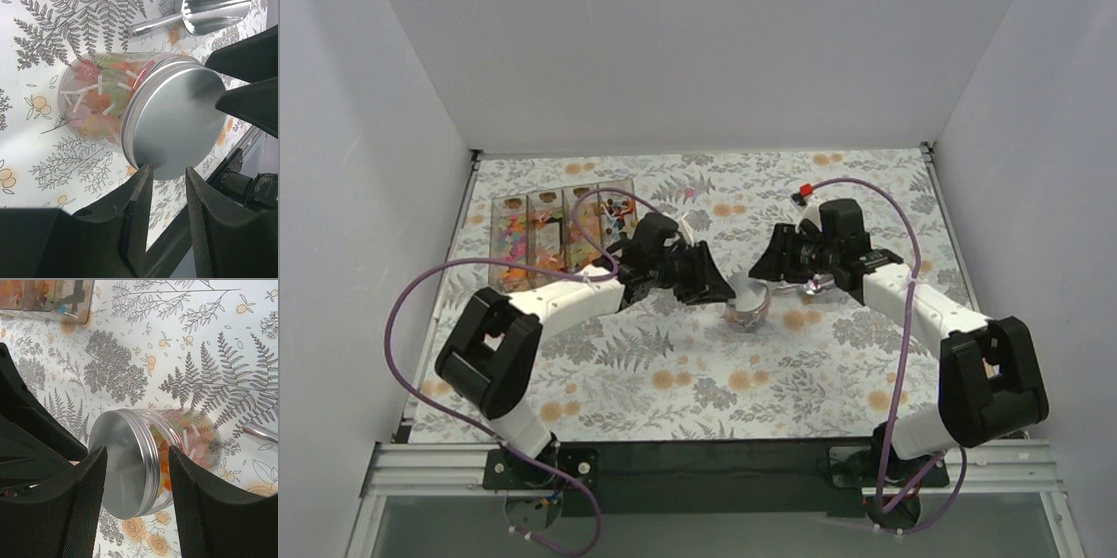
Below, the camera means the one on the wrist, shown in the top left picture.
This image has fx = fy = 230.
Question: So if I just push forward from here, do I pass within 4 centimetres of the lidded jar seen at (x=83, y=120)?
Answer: No.

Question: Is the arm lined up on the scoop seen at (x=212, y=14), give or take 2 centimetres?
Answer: No.

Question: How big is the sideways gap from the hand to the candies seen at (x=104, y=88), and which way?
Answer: My estimate is 4.6 centimetres to the left.

